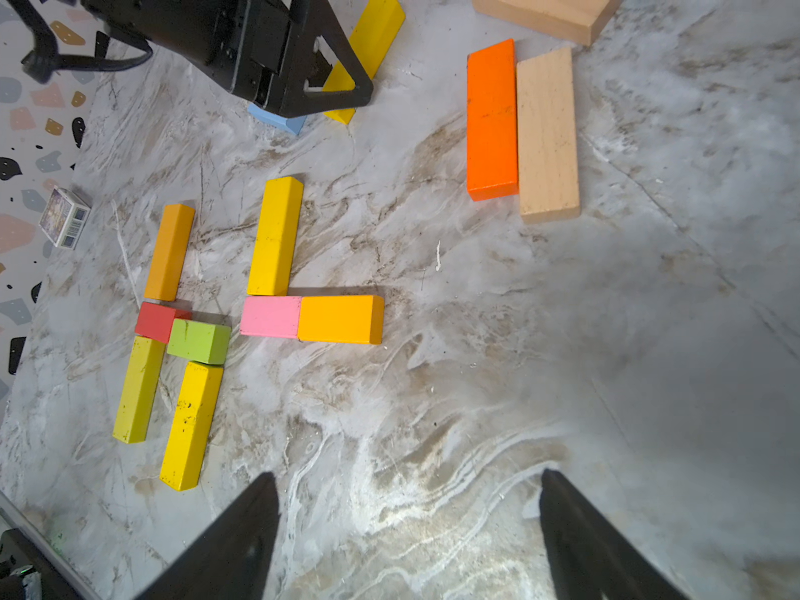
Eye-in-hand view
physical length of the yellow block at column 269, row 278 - 3 in.
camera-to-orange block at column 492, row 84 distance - 8 in.
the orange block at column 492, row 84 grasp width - 1 in.
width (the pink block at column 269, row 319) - 1 in.
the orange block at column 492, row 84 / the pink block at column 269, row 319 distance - 8 in.
